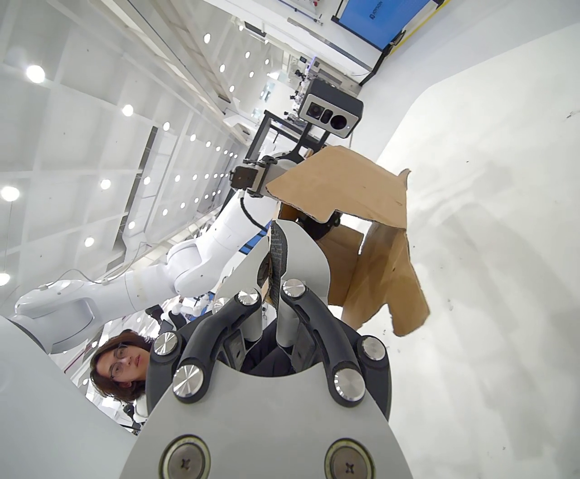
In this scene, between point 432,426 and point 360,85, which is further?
point 360,85

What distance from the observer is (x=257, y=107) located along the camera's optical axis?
534.3cm

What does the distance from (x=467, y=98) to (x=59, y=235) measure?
4.786 m

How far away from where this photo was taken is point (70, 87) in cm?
255.5

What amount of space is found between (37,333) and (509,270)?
66.6cm

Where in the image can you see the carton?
(352,181)

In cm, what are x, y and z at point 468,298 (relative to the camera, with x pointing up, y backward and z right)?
(-6.5, -20.2, 19.0)

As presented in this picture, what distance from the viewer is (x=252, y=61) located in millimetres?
4878

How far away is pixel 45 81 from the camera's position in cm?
225.8

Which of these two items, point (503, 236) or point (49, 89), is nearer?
point (503, 236)

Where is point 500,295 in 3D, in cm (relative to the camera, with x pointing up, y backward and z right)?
(-5.5, -17.6, 19.9)

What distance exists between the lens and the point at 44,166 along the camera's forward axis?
2.706 metres

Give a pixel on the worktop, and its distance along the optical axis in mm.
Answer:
(499, 236), 199 mm

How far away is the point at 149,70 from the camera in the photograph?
3440 mm

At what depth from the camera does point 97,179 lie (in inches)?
139.44

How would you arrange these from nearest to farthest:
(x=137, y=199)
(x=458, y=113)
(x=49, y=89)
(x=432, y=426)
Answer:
(x=432, y=426) → (x=458, y=113) → (x=49, y=89) → (x=137, y=199)

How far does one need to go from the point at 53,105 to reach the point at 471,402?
409.8cm

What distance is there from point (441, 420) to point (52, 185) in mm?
4376

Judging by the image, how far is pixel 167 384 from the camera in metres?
0.062
